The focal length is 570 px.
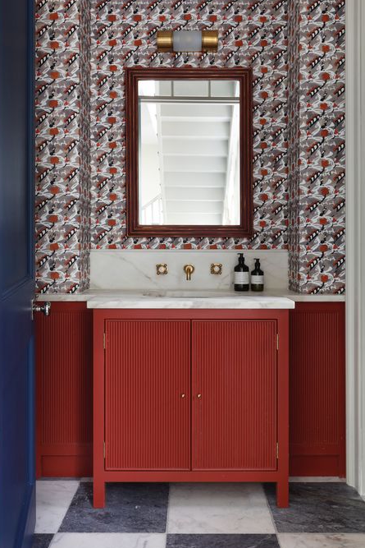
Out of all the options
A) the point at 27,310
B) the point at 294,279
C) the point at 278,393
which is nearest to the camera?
the point at 27,310

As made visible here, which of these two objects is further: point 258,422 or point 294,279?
point 294,279

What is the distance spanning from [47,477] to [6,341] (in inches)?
63.3

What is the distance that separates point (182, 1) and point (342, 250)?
5.48 feet

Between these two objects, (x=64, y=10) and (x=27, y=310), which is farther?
(x=64, y=10)

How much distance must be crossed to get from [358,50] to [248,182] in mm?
878

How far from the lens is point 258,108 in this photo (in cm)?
323

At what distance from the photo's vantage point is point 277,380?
2.63 metres

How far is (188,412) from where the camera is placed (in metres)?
2.64

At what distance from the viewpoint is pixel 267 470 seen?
2.64 m

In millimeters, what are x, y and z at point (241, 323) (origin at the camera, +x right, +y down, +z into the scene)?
(273, 228, 2632)

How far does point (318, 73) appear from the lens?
2.94 meters

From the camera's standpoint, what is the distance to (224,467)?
104 inches

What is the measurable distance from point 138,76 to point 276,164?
0.92 m

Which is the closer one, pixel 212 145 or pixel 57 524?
pixel 57 524

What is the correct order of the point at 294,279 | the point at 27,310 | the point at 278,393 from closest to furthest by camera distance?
the point at 27,310 < the point at 278,393 < the point at 294,279

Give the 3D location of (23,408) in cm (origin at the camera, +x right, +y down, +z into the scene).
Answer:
(-58, 49, 209)

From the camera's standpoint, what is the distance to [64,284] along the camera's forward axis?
2.96m

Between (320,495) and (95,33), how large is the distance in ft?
8.98

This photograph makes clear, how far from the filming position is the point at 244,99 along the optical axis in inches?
126

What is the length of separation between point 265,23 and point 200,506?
2588 mm

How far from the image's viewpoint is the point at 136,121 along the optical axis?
3.22 metres

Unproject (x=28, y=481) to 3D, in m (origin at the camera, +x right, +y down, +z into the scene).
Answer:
(-0.60, 0.81, 2.23)
